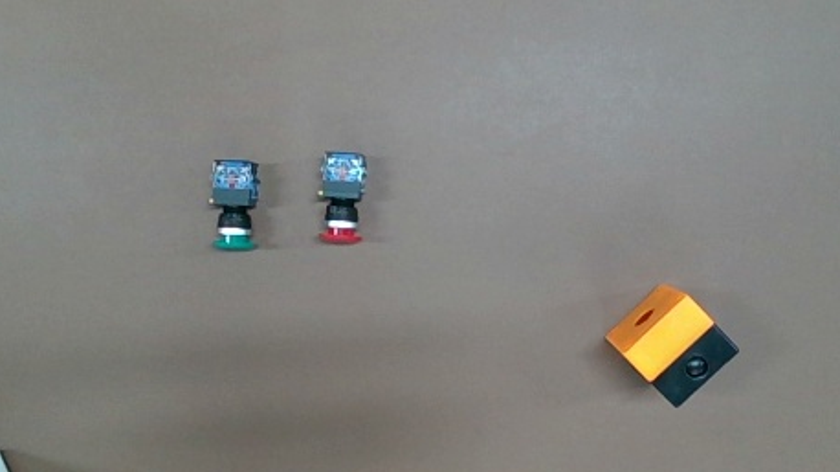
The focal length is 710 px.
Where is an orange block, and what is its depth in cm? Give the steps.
Location: (655, 335)
Opposite edges: (627, 359), (692, 300)
Span in the image = √((692 − 627)² + (359 − 300)²) = 88 px
True span ≈ 7.2 cm
Depth = focal length × true span ÷ span in the image = 710 × 7.2 ÷ 88 = 58.1 cm
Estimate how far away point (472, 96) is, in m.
0.636
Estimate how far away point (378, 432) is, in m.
0.671
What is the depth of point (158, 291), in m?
0.664
